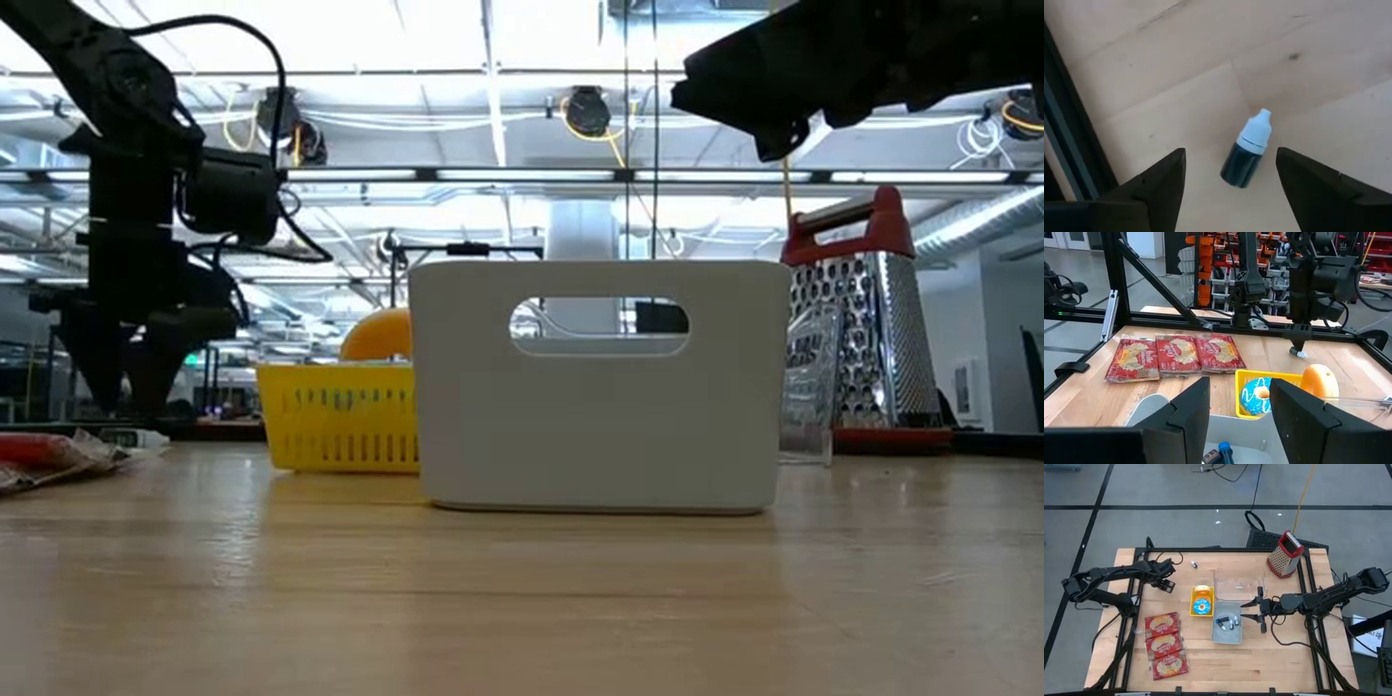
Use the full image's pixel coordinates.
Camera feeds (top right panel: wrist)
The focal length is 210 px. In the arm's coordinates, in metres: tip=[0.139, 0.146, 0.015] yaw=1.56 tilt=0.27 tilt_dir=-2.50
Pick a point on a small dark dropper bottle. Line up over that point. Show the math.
Small dark dropper bottle: pixel (1246, 158)
Going straight down, the gripper lands at: (1234, 140)
Gap right in the picture ≈ 0.008 m
Gap up in the picture ≈ -0.011 m
Picture right, in the arm's axes = (cos(yaw), sin(yaw)) = (cos(1.56), sin(1.56)) = (0.011, 1.000)
Picture up, in the arm's axes = (-sin(yaw), cos(yaw)) = (-1.000, 0.011)
Move = gap right × picture right + gap up × picture up = 0.008 × (0.011, 1.000) + (-0.011) × (-1.000, 0.011) = (0.011, 0.008) m
Goal = tip + move = (0.139, 0.146) + (0.011, 0.008) = (0.150, 0.154) m
Distance to move = √(0.011² + 0.008²) = 0.014 m
Lined up before the move (within 0.02 m)? 0.014 < 0.02, so yes
